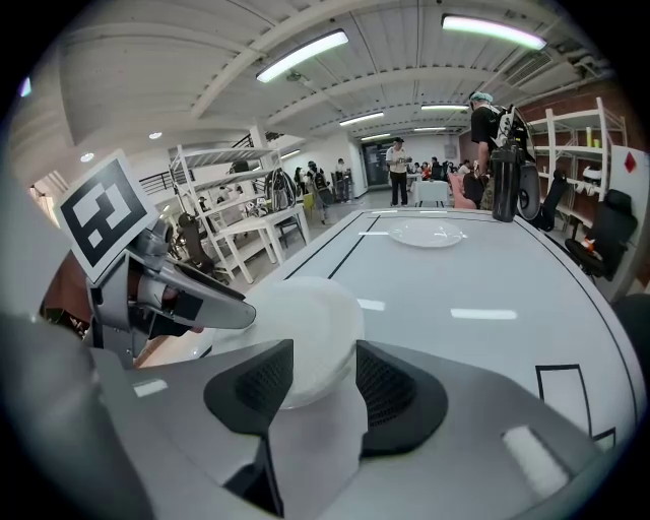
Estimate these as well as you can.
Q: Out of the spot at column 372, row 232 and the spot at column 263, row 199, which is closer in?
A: spot at column 372, row 232
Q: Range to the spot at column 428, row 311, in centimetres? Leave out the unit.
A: 14.0
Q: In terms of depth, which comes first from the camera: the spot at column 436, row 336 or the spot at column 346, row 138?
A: spot at column 436, row 336
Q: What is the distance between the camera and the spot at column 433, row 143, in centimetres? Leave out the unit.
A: 442.8
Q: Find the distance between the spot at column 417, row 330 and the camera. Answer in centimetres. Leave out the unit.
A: 12.5
